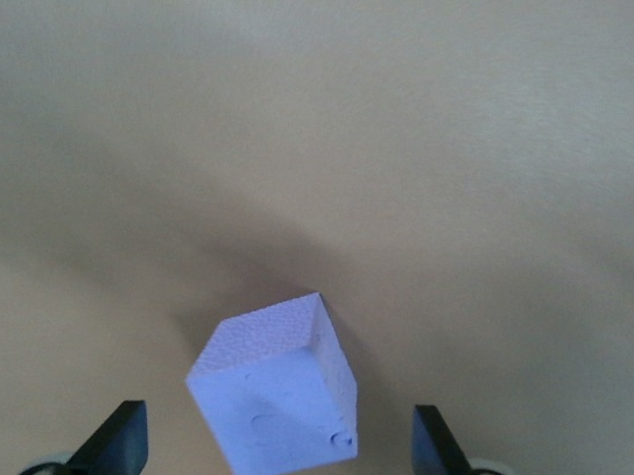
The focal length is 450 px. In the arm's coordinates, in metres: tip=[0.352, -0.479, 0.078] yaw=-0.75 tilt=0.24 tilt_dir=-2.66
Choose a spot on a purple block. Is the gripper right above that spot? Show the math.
Purple block: pixel (276, 396)
Going straight down, the gripper lands at: (289, 383)
Gap right in the picture: about -0.006 m
Gap up in the picture: about -0.007 m
Picture right, in the arm's axes = (cos(yaw), sin(yaw)) = (cos(-0.75), sin(-0.75)) = (0.732, -0.682)
Picture up, in the arm's axes = (-sin(yaw), cos(yaw)) = (0.682, 0.732)
Move = gap right * picture right + gap up * picture up = -0.006 * (0.732, -0.682) + (-0.007) * (0.682, 0.732) = (-0.009, -0.001) m
Target = tip + move = (0.352, -0.479) + (-0.009, -0.001) = (0.343, -0.480) m
Distance to move = sqrt((-0.009)^2 + (-0.001)^2) = 0.009 m
Lined up (within 0.02 m)? 0.009 < 0.02, so yes
